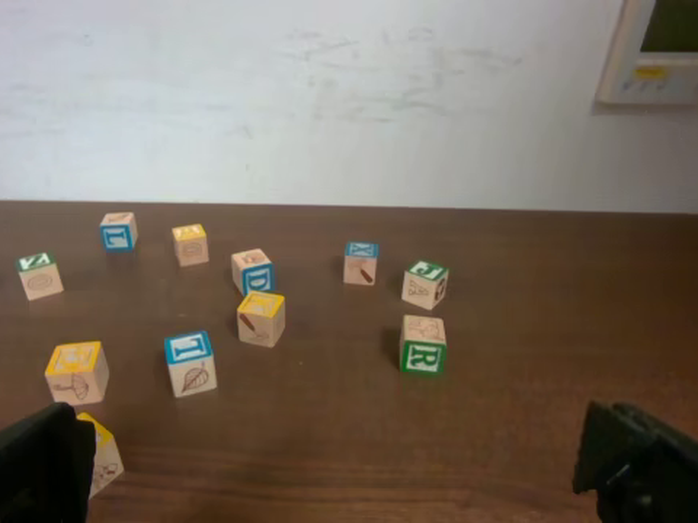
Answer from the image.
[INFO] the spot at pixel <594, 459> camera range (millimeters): 86
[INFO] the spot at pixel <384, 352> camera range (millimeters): 380
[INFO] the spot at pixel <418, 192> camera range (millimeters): 632
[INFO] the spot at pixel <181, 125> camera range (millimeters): 568
